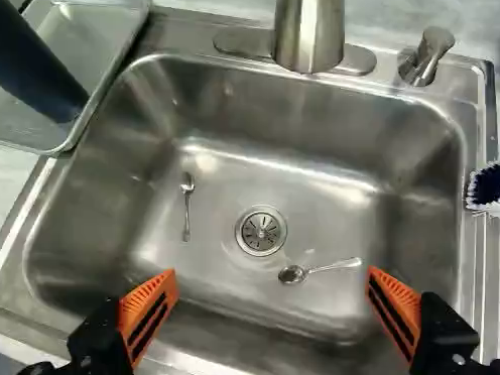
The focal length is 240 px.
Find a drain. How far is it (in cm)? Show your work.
Location: (261, 231)
Endpoints: (235, 230), (286, 230)
Size in pixels = 286 - 235 = 51 px
True size ~ 11.6 cm
Depth = focal length * true size / size in pixels = 240 * 11.6 / 51 = 54.6 cm
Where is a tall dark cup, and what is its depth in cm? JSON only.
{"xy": [10, 50], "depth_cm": 25.4}
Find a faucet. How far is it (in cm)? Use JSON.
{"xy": [309, 16], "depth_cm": 14.9}
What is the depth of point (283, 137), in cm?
50.3
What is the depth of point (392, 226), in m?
0.48
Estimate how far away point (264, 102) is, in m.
0.43
